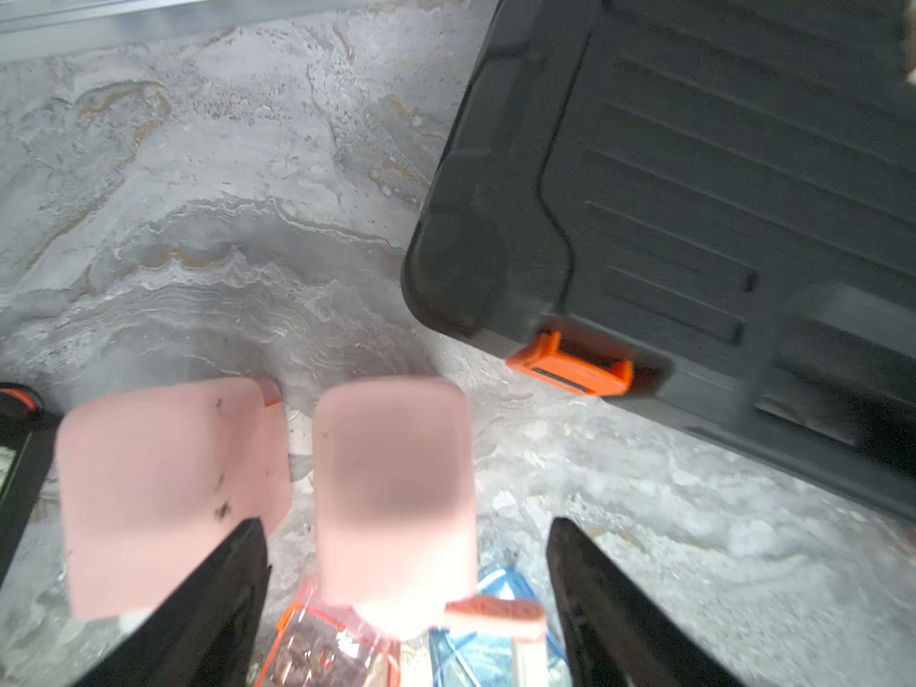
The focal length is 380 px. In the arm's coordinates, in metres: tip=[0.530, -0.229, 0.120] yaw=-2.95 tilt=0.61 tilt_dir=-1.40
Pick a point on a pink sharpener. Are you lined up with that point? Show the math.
Pink sharpener: at (389, 451)
Spot straight below the gripper: (408, 508)
Gap right in the picture ≈ -0.005 m
Gap up in the picture ≈ 0.016 m
Picture right, in the arm's axes = (cos(yaw), sin(yaw)) = (cos(-2.95), sin(-2.95)) = (-0.982, -0.190)
Picture up, in the arm's axes = (-sin(yaw), cos(yaw)) = (0.190, -0.982)
Move = gap right · picture right + gap up · picture up = -0.005 · (-0.982, -0.190) + 0.016 · (0.190, -0.982) = (0.008, -0.015) m
Goal = tip + move = (0.530, -0.229) + (0.008, -0.015) = (0.538, -0.244) m
Distance to move = √(0.008² + (-0.015)²) = 0.017 m
Lined up (within 0.02 m)? 0.017 < 0.02, so yes
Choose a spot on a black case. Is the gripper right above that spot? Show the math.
Black case: at (727, 208)
Spot straight below the gripper: (408, 508)
Gap right in the picture ≈ 0.108 m
Gap up in the picture ≈ 0.091 m
Picture right, in the arm's axes = (cos(yaw), sin(yaw)) = (cos(-2.95), sin(-2.95)) = (-0.982, -0.190)
Picture up, in the arm's axes = (-sin(yaw), cos(yaw)) = (0.190, -0.982)
Move = gap right · picture right + gap up · picture up = 0.108 · (-0.982, -0.190) + 0.091 · (0.190, -0.982) = (-0.089, -0.110) m
Goal = tip + move = (0.530, -0.229) + (-0.089, -0.110) = (0.441, -0.339) m
Distance to move = √((-0.089)² + (-0.110)²) = 0.141 m
Lined up (within 0.02 m)? 0.141 ≥ 0.02, so no
